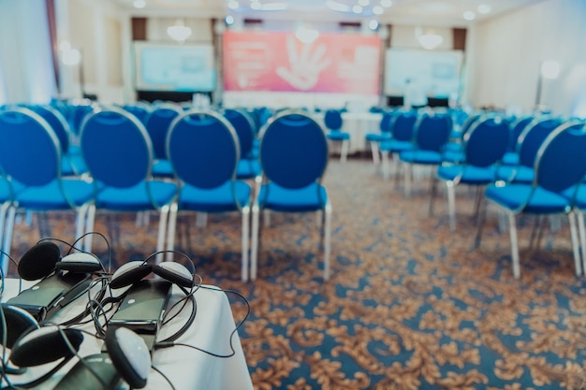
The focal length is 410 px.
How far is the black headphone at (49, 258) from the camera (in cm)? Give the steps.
Edges: (18, 273), (98, 262)
Real span across the line of sight ≈ 17.1 cm
Span in pixels = √((98 - 18)² + (273 - 262)²) = 81 px
Depth = focal length × real span / span in pixels = 410 × 17.1 / 81 = 86.6 cm
